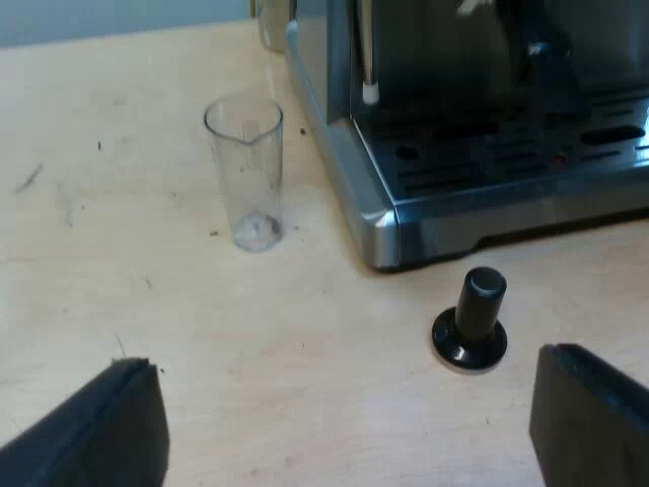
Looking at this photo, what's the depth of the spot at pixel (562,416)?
Roughly 10.7 cm from the viewpoint.

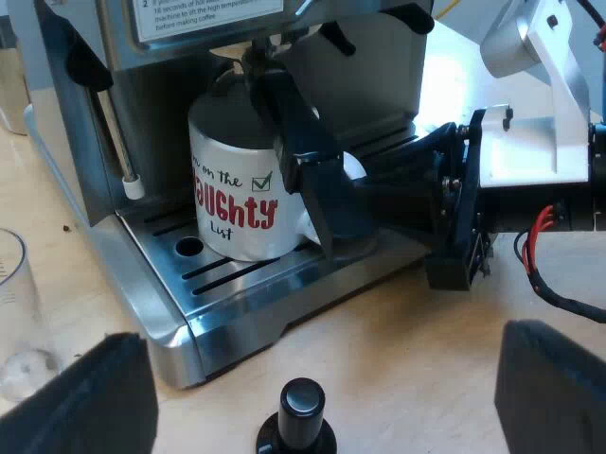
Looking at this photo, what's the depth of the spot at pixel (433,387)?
Roughly 40.1 cm from the viewpoint.

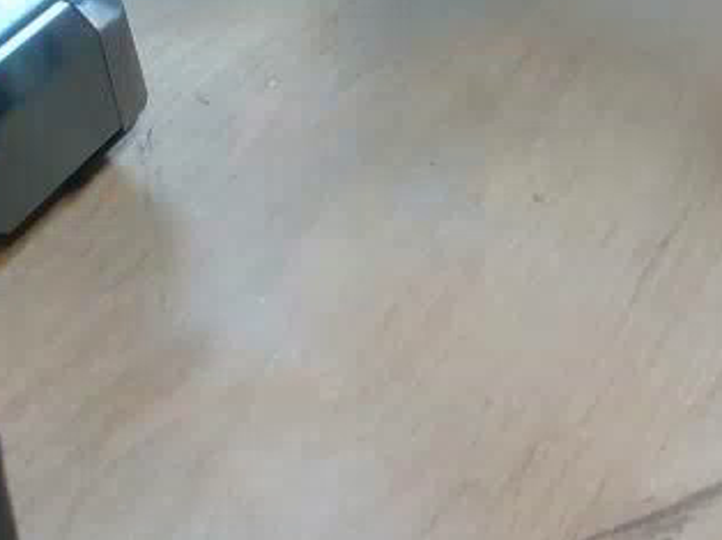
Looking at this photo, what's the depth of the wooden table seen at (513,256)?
Roughly 44.2 cm from the viewpoint.

